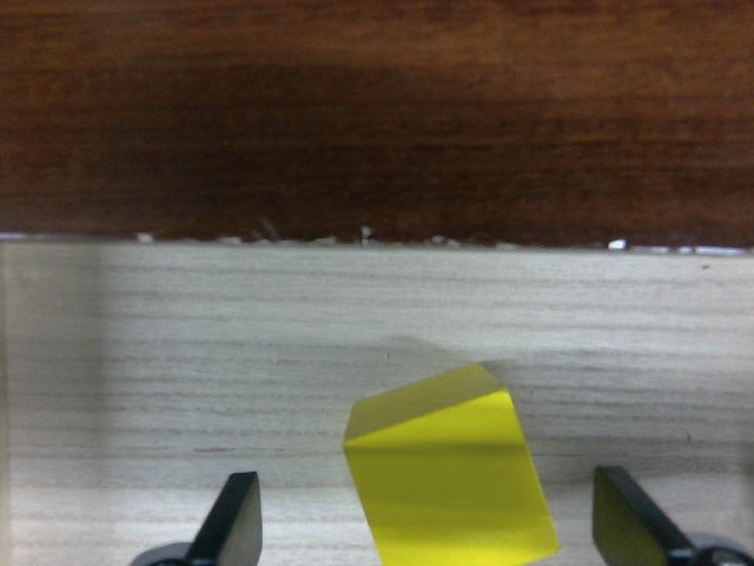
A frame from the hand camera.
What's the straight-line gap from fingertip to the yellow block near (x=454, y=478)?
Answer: 2.2 cm
